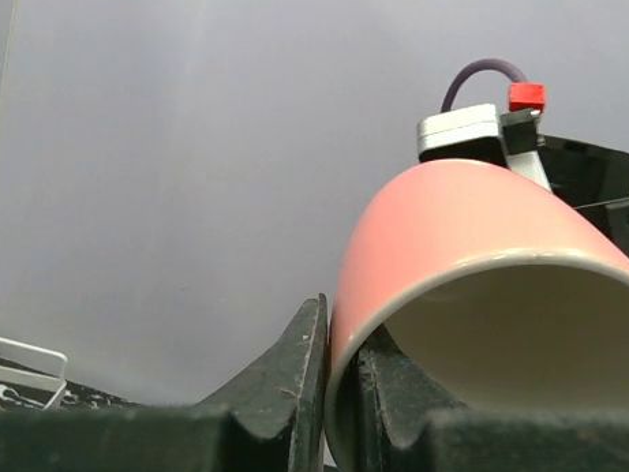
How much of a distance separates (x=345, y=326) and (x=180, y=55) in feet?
1.96

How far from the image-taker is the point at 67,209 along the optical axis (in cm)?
71.6

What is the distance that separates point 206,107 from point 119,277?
0.25 m

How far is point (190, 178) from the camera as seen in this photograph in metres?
0.67

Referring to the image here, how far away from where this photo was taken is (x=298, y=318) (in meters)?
0.13

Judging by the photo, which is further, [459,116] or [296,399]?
[459,116]

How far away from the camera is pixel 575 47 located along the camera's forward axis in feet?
1.79

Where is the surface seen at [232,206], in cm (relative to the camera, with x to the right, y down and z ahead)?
(-9.9, -3.5, 66.2)

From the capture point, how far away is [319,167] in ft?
2.07

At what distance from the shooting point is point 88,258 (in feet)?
2.36

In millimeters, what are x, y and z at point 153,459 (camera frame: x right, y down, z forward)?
(-10, 14, 34)

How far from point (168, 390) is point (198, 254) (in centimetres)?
19.2

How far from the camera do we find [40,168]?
71.5 cm

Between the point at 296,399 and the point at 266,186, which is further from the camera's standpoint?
the point at 266,186

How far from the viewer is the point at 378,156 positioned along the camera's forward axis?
2.002ft

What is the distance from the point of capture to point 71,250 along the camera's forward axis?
28.53 inches

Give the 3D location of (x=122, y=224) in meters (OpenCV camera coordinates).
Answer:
(-0.245, -0.014, 0.699)

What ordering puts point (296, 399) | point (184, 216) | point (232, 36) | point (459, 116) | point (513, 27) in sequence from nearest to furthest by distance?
point (296, 399), point (459, 116), point (513, 27), point (232, 36), point (184, 216)

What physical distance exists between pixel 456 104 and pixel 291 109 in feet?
0.61

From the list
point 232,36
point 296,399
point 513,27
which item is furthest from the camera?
point 232,36

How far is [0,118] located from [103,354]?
33.5 centimetres

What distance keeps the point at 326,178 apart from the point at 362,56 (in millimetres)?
140

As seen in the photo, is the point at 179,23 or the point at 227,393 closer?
the point at 227,393
